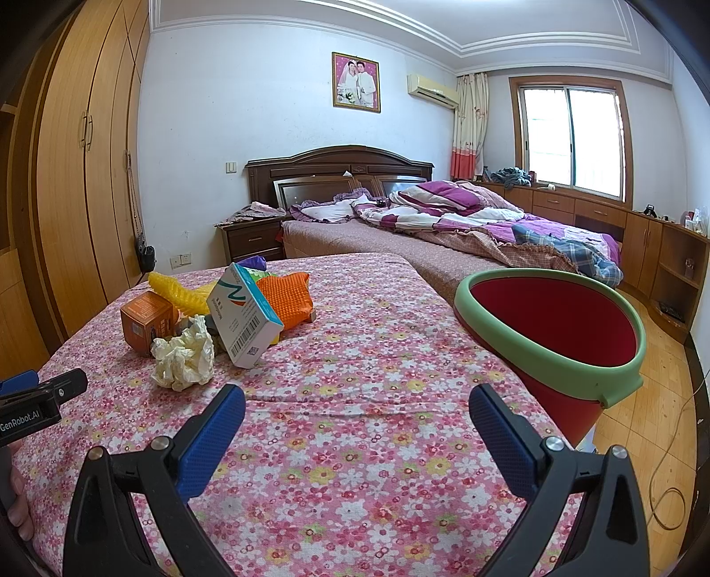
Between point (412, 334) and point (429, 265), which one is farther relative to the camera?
point (429, 265)

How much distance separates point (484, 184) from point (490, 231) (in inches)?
105.24

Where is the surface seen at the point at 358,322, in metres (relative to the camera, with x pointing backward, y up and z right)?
(-0.274, -0.014, 0.003)

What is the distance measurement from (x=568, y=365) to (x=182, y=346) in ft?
0.968

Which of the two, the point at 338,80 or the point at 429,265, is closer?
the point at 429,265

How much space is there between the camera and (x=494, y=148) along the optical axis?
111.37 inches

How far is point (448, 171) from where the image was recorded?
3108 millimetres

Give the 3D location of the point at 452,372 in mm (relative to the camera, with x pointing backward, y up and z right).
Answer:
(-191, -48, 72)

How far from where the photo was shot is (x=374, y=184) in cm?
246.5

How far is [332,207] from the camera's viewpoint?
79.73 inches

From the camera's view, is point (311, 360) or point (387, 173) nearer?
point (311, 360)

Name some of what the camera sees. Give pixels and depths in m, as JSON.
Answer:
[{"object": "unmade bed", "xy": [466, 231], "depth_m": 0.908}]

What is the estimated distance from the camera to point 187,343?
0.178 metres

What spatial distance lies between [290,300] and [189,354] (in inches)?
4.52

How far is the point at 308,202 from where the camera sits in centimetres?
208.5

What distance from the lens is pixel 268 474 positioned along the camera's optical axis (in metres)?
0.121

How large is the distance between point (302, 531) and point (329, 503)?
0.80 inches

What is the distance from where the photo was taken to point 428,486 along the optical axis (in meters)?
0.111
